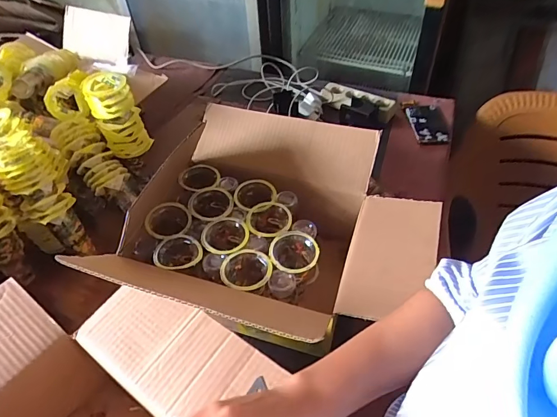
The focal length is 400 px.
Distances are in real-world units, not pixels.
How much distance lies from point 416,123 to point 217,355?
0.824 meters

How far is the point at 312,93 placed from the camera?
1092mm

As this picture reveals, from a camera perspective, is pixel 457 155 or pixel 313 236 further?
pixel 457 155

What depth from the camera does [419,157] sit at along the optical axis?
96.5 cm

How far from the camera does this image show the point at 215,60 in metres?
1.572

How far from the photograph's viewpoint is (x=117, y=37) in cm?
102.8

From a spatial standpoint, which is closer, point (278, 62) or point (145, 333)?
point (145, 333)

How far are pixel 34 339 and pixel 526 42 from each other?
175.8 centimetres

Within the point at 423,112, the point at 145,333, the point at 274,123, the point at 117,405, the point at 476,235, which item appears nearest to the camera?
the point at 145,333

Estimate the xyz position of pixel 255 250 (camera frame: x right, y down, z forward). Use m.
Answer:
(-0.035, 0.064, 0.616)

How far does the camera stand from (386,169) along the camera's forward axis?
3.071ft

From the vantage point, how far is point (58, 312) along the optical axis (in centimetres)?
68.5

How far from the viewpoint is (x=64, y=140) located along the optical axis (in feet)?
2.474

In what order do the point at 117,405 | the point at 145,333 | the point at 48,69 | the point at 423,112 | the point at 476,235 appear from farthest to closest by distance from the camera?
1. the point at 476,235
2. the point at 423,112
3. the point at 48,69
4. the point at 117,405
5. the point at 145,333

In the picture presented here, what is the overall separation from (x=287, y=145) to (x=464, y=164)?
0.663 m

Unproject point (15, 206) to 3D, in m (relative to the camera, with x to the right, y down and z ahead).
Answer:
(-0.456, -0.003, 0.696)

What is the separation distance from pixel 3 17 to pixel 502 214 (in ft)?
5.232

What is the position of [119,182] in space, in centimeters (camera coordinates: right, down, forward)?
(-30.3, -5.0, 76.4)

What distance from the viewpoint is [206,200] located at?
0.702m

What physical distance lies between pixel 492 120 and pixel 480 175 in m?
0.157

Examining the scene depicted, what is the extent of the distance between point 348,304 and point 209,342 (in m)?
0.182

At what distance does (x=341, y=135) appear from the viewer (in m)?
0.719

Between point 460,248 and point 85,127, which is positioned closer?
point 85,127
